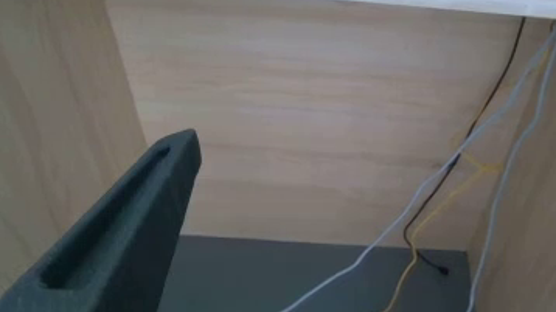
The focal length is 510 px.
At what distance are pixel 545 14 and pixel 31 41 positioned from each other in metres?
0.647

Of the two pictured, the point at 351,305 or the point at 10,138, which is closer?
the point at 10,138

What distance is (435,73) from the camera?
0.883m

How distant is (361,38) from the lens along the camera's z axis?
0.860m

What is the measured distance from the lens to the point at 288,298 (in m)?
1.169

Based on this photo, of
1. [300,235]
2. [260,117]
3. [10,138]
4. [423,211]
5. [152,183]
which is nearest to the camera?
[152,183]

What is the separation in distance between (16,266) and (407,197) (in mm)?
731

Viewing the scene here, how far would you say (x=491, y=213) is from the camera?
105.0 centimetres

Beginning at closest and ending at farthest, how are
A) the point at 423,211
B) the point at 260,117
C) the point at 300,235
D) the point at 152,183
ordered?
the point at 152,183
the point at 260,117
the point at 423,211
the point at 300,235

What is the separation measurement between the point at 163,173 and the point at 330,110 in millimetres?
874

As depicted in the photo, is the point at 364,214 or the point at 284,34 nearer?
the point at 284,34

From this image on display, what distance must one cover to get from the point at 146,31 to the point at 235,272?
0.576 meters

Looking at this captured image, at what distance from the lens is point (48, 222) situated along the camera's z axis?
2.504 feet

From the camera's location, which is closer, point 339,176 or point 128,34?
point 128,34

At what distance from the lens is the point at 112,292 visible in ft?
0.297

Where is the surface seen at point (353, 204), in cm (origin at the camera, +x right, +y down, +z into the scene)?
(17.1, 10.9, 115.2)

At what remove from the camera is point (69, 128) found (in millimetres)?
809

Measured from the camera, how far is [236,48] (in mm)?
916

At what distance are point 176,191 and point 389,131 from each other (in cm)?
89.9

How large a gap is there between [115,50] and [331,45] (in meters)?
0.371

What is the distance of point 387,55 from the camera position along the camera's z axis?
0.873 metres

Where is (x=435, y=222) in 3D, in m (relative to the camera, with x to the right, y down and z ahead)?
(0.362, 0.154, 1.151)

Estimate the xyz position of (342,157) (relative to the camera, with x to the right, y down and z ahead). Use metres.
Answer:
(0.134, 0.004, 1.055)
